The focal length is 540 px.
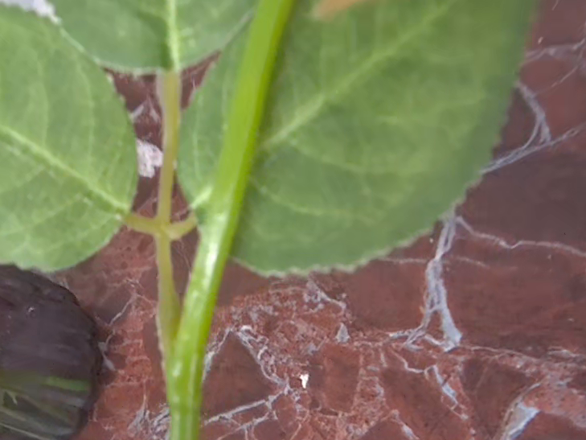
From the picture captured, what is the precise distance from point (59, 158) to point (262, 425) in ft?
0.74

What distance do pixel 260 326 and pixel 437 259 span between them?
9.5 cm

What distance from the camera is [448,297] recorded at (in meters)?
0.29

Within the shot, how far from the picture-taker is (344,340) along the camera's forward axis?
0.29 meters

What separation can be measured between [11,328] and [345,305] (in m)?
0.17

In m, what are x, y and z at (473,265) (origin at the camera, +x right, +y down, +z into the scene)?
(0.085, 0.022, 0.291)

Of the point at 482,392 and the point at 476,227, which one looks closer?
the point at 482,392

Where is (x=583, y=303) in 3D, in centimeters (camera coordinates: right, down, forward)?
(12.6, 3.7, 27.7)

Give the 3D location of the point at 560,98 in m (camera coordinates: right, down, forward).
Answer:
(0.129, -0.054, 0.316)

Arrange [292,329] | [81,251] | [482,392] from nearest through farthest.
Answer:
[81,251] → [482,392] → [292,329]

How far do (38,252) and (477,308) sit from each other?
24.2cm

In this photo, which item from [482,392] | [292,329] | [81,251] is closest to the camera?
[81,251]

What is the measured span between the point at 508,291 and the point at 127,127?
24.2 centimetres

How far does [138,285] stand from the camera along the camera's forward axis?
1.040ft

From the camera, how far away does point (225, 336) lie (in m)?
0.30

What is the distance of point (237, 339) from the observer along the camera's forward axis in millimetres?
295

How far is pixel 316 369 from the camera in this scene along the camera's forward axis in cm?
28.3

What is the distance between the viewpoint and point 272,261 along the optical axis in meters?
0.08

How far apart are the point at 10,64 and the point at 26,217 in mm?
21

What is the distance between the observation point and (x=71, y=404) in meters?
0.27

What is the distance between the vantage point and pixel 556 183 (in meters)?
0.30

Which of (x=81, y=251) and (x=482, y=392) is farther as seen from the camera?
(x=482, y=392)
